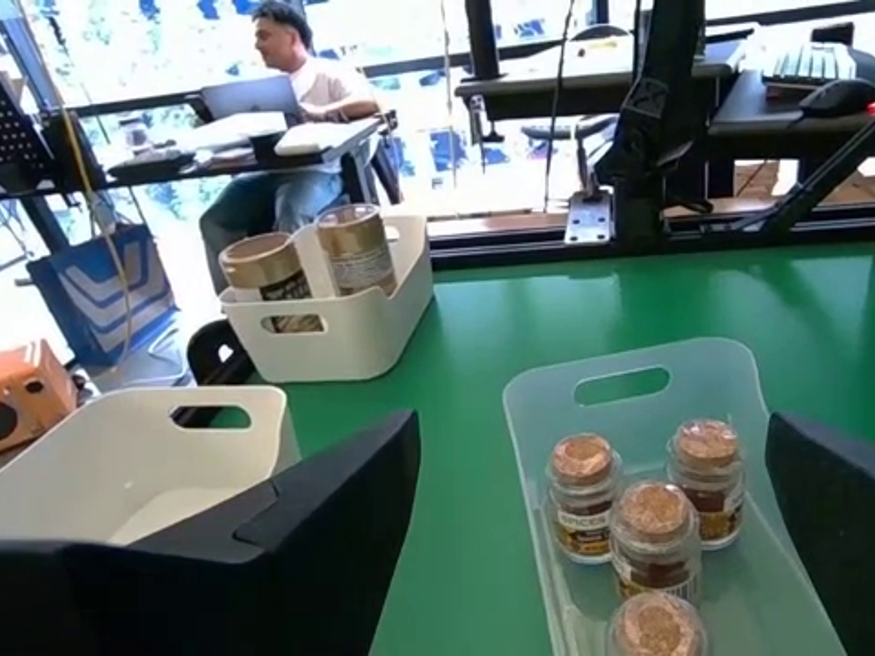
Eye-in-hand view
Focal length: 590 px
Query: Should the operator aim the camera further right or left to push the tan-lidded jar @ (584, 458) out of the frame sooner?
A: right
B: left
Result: B
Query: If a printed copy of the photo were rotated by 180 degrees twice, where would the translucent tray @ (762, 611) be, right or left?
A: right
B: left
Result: A
